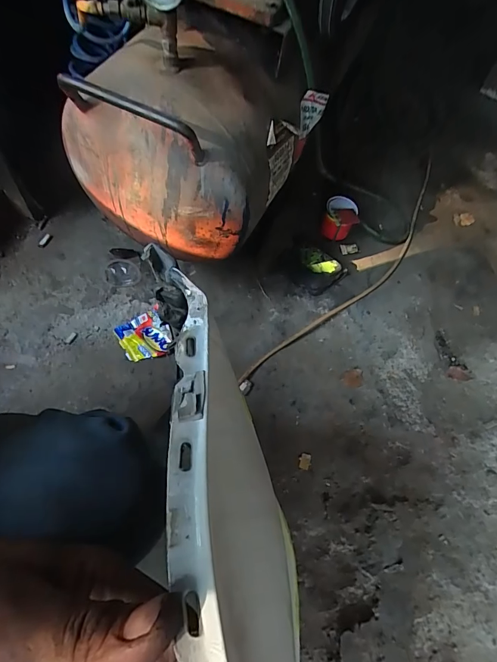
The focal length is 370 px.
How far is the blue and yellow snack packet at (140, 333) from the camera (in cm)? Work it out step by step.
Edge pixels: (123, 350), (168, 325)
Physical span ≈ 10.2 cm
Span in the image = √((168 − 123)² + (350 − 325)²) = 51 px
Distance from the camera = focal length × physical span / span in the image = 370 × 10.2 / 51 = 74.0 cm
